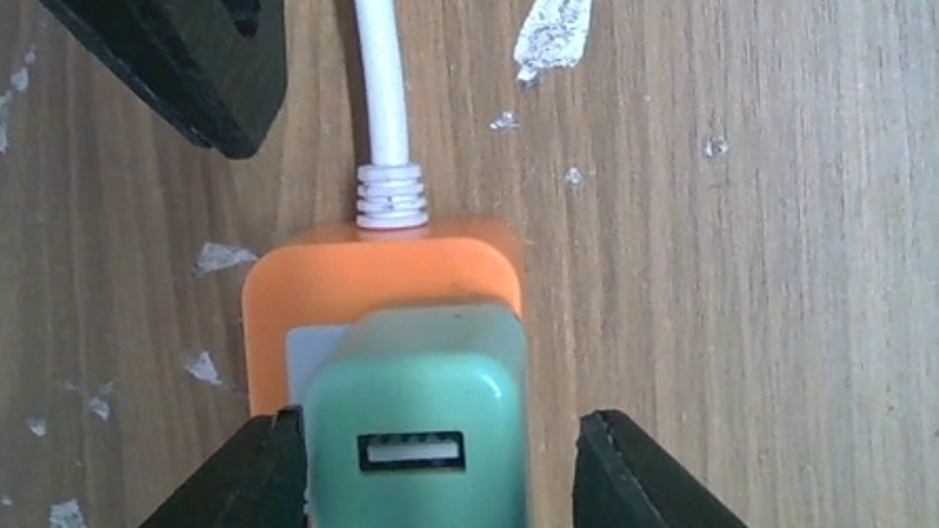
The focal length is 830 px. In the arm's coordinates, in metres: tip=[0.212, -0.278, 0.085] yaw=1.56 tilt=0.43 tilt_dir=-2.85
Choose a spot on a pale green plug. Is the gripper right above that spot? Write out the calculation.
Pale green plug: pixel (415, 407)
Spot straight below the gripper: (439, 464)
Error right in the picture ≈ -0.002 m
Error up in the picture ≈ 0.007 m
Picture right, in the arm's axes = (cos(yaw), sin(yaw)) = (cos(1.56), sin(1.56)) = (0.011, 1.000)
Picture up, in the arm's axes = (-sin(yaw), cos(yaw)) = (-1.000, 0.011)
Move = error right × picture right + error up × picture up = -0.002 × (0.011, 1.000) + 0.007 × (-1.000, 0.011) = (-0.007, -0.002) m
Target = tip + move = (0.212, -0.278) + (-0.007, -0.002) = (0.205, -0.280) m
Distance to move = √((-0.007)² + (-0.002)²) = 0.007 m
Lined up (within 0.02 m)? 0.007 < 0.02, so yes
